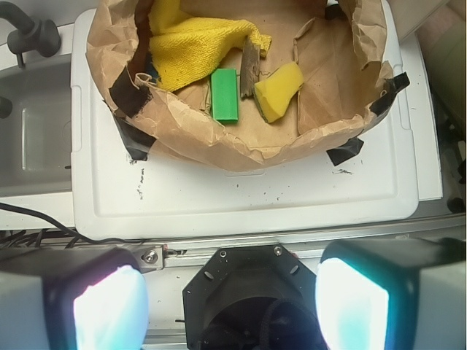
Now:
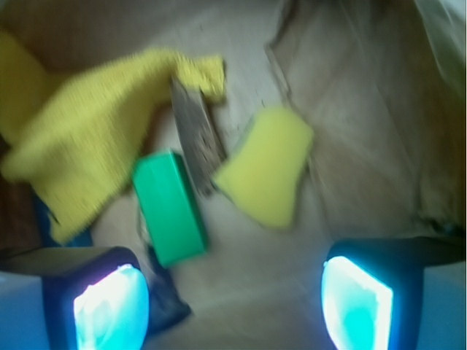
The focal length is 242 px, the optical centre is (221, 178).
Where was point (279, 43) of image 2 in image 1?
[300, 40]
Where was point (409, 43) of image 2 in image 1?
[355, 59]
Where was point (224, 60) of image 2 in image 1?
[271, 40]
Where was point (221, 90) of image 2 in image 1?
[266, 52]
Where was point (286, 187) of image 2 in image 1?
[286, 98]
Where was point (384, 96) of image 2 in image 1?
[338, 80]
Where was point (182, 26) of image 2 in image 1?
[256, 16]
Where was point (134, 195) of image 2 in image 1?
[206, 85]
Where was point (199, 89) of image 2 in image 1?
[259, 46]
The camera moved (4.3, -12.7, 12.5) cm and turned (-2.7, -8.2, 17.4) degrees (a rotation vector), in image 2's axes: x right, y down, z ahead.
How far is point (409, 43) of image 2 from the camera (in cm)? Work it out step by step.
Same point in image 1: (355, 59)
Lens distortion: too large to triangulate
Depth ≈ 11.6 cm
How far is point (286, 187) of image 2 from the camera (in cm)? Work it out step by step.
Same point in image 1: (286, 98)
Lens distortion: small
Without the rotation = (286, 98) rotated by (2.7, 8.2, -17.4) degrees = (295, 59)
Parallax in y = 59 − 187 = -128 px
Pixels from centre = 59 − 178 = -119 px
Depth = (focal length × move down − pixels from centre × move ahead) / parallax = (242 × (-12.7) − (-119) × 12.5) / (-128) = (-3073.4 − (-1487.5)) / (-128) = -1585.9 / (-128) = 12.4 cm
